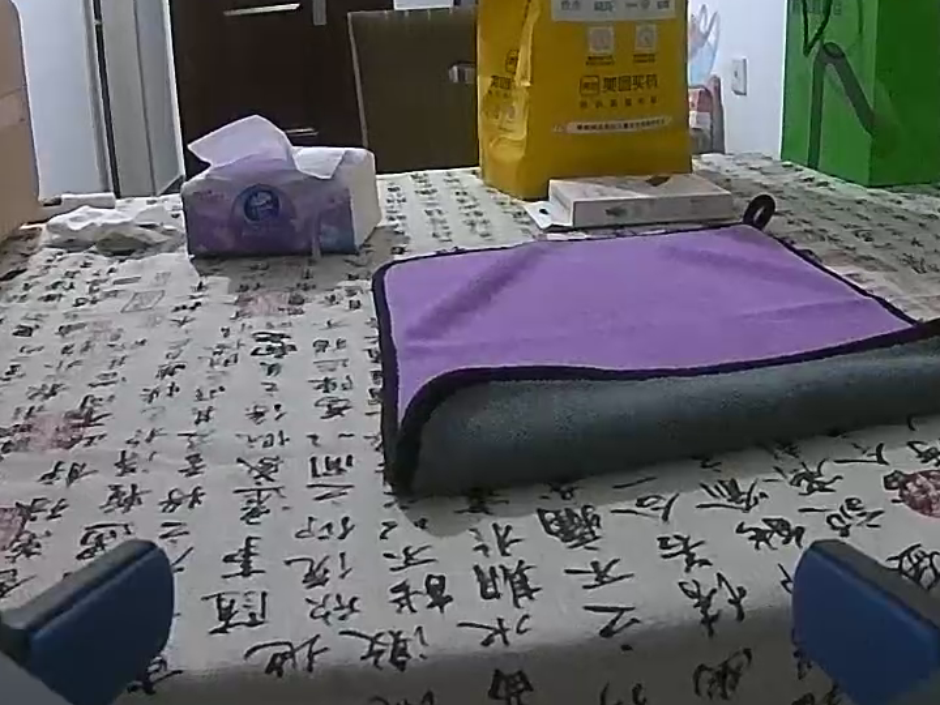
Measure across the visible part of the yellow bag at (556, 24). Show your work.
Actual size ≈ 19.2 cm
Endpoints: (479, 26), (685, 21)
Size in the image = √((685 − 479)² + (26 − 21)²) = 206 px
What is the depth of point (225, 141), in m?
0.700
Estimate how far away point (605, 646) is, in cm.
27.9
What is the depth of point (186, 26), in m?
4.791
